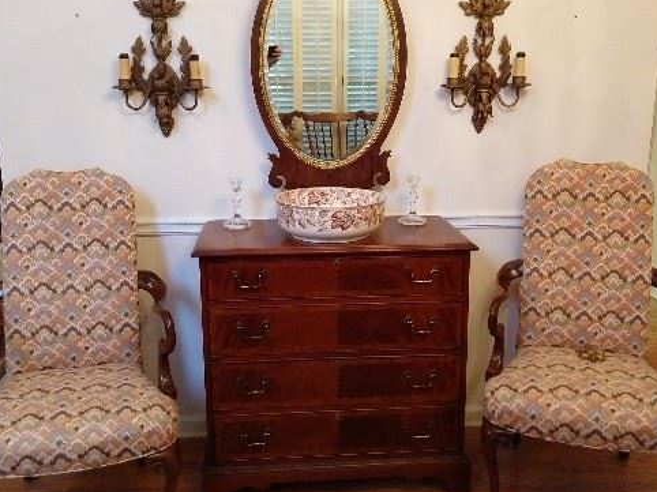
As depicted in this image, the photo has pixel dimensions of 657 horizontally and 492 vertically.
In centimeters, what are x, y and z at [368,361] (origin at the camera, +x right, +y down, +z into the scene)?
(14, 39, 224)

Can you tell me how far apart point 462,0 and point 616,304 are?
4.02 feet

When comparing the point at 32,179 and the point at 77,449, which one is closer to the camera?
the point at 77,449

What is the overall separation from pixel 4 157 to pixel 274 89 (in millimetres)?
1019

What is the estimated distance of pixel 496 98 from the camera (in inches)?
98.1

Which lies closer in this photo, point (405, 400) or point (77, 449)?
point (77, 449)

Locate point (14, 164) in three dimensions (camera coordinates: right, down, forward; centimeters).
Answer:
(-116, -30, 241)

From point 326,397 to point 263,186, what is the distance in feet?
2.66

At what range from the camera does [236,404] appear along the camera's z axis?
2.24 meters

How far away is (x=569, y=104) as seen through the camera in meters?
2.51

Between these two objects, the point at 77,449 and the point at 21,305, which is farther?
the point at 21,305

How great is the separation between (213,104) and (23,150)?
712 millimetres

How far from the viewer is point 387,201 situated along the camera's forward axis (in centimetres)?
256

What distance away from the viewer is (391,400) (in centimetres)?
228

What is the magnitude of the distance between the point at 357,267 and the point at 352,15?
0.90 m

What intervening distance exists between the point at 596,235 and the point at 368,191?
830 mm

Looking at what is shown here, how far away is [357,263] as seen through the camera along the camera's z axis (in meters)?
2.16

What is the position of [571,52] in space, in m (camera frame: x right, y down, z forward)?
(0.91, -0.72, 2.45)

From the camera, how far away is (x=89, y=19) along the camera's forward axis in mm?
2291

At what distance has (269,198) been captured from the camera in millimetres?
2509

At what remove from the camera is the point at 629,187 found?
238 cm
